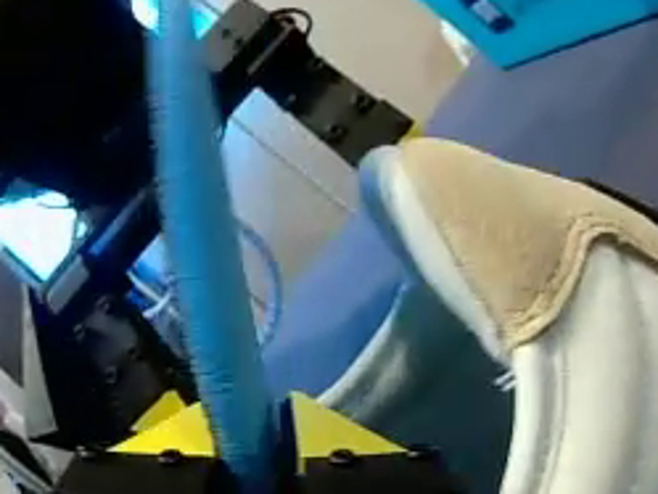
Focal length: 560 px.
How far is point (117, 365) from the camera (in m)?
0.19
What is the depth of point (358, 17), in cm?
189.9
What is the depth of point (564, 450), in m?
0.08
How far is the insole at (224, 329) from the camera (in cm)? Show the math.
True size ≈ 1.2 cm
Opposite edges: (188, 337), (252, 323)
Apparent size = √((252 − 188)² + (337 − 323)²) = 66 px
Distance = focal length × true size / apparent size = 560 × 1.2 / 66 = 10.2 cm
